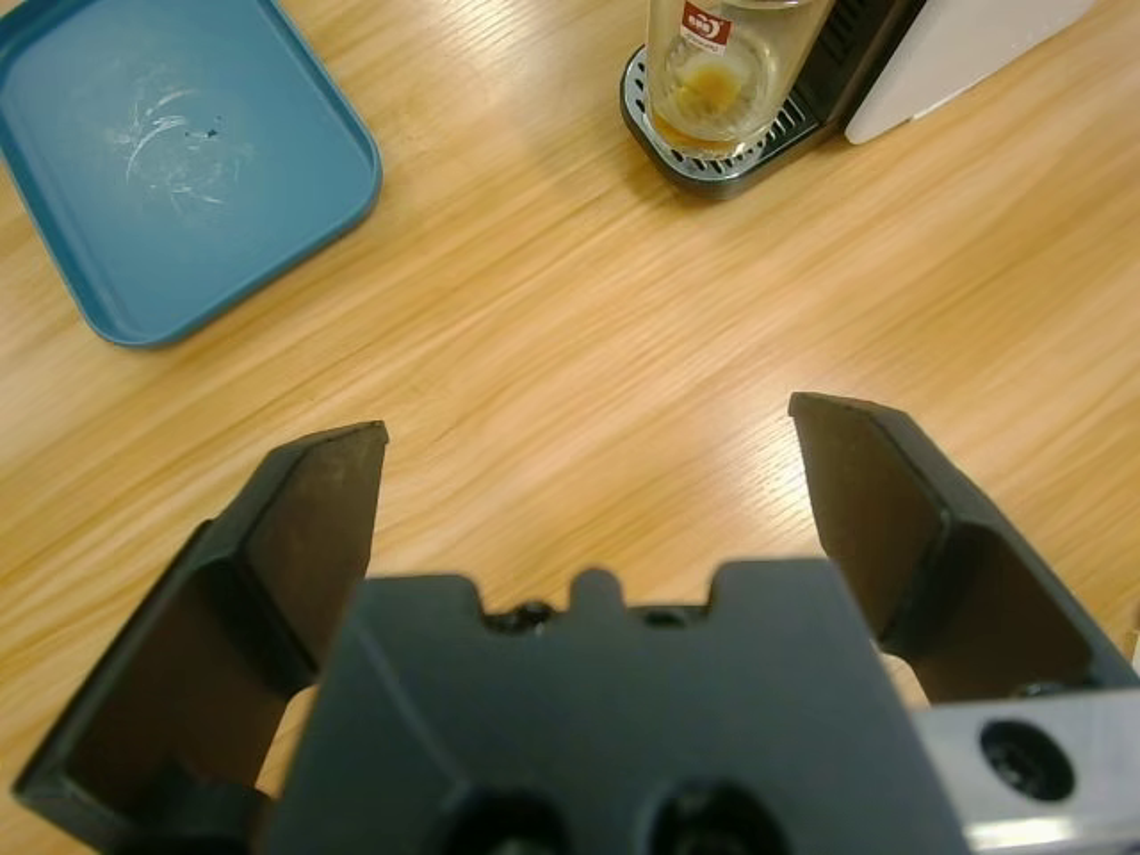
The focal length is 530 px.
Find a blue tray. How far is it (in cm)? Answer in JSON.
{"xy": [161, 154], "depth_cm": 27.8}
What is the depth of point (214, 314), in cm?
26.4
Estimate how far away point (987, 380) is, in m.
0.26
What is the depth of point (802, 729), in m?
0.04
